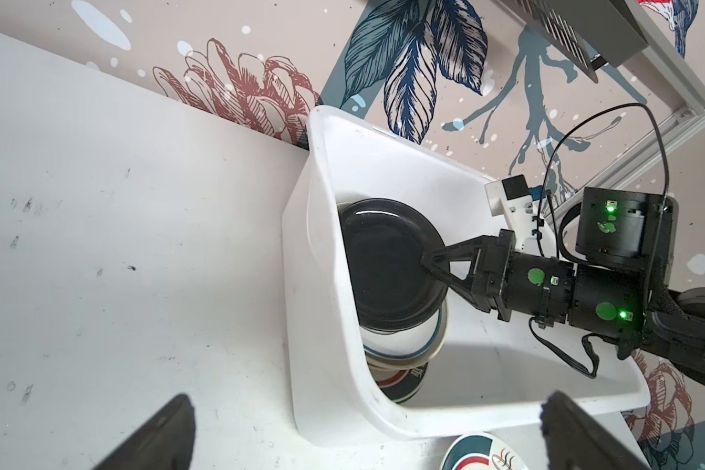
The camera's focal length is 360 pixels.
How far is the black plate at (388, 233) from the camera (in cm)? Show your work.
Actual span ≈ 14.8 cm
Opposite edges: (385, 199), (410, 328)
Apparent span = √((410 - 385)² + (328 - 199)²) = 131 px
Distance from the camera = focal length × actual span / apparent span = 360 × 14.8 / 131 = 40.7 cm
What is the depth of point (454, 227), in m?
0.59
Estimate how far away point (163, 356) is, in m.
0.30
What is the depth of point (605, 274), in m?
0.31
